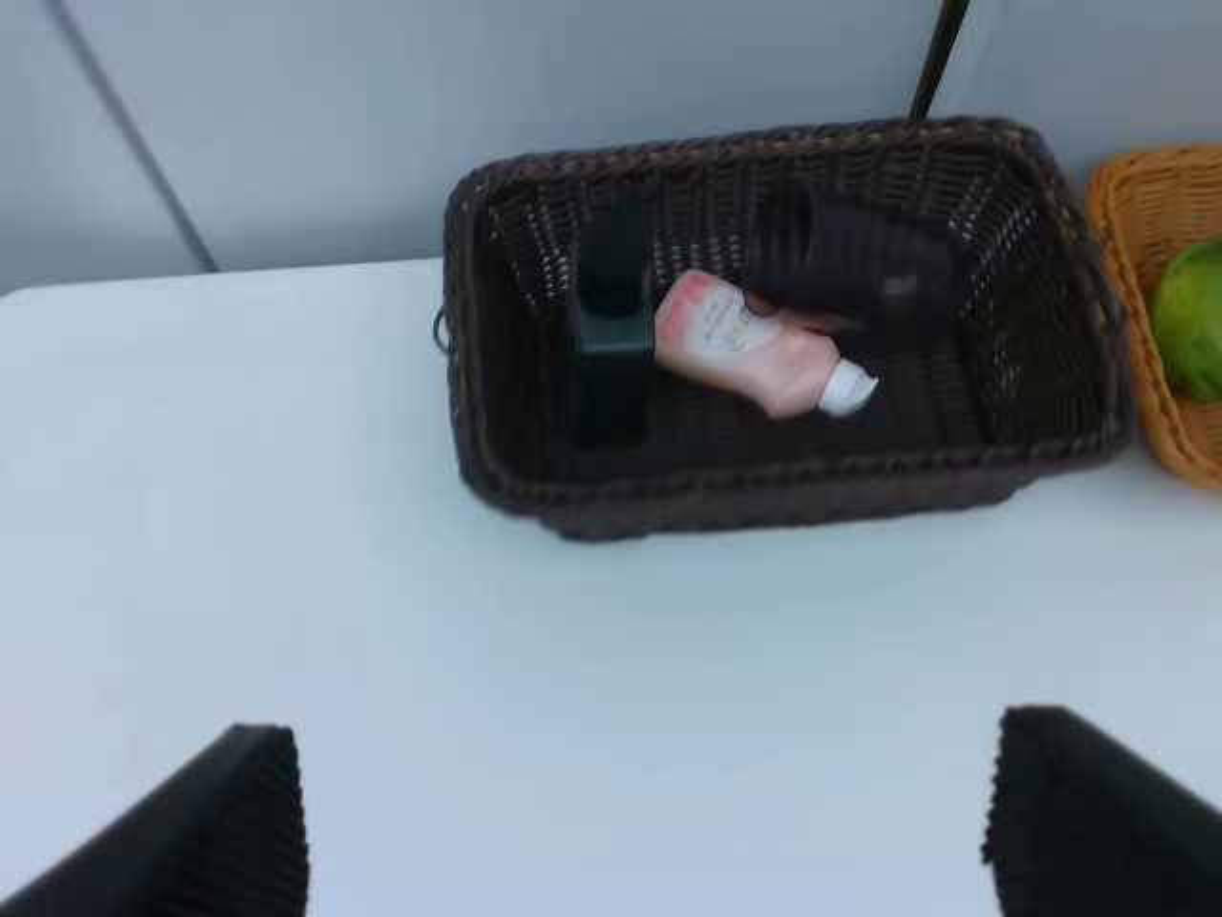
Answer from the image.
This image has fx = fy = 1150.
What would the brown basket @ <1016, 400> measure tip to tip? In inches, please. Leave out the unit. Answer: 11.5
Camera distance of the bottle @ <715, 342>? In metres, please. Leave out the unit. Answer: 0.566
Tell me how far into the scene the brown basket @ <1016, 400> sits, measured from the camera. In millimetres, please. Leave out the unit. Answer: 571
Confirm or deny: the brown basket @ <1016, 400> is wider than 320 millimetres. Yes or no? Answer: No.
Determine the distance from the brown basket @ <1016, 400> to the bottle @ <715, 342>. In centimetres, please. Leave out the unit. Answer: 15.1
